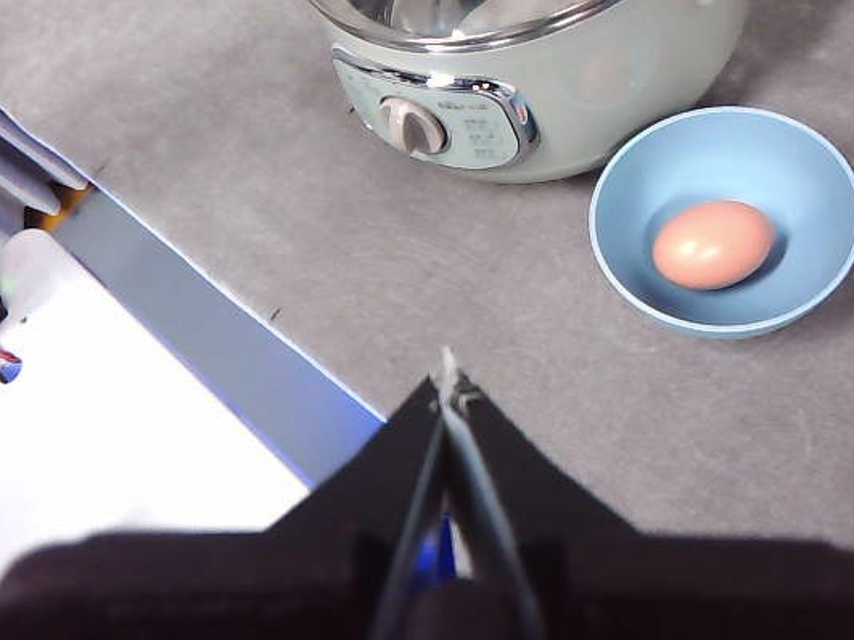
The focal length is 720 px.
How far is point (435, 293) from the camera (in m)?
0.434
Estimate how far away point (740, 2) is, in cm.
37.7
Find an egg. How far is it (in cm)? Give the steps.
Location: (710, 246)
Opposite edges: (660, 271), (767, 218)
Size in pixels = √((767 - 660)² + (271 - 218)²) = 119 px
Actual size ≈ 5.7 cm
Depth = focal length × actual size / size in pixels = 720 × 5.7 / 119 = 34.5 cm
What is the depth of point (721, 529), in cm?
33.4
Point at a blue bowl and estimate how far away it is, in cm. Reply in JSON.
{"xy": [763, 158], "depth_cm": 37.4}
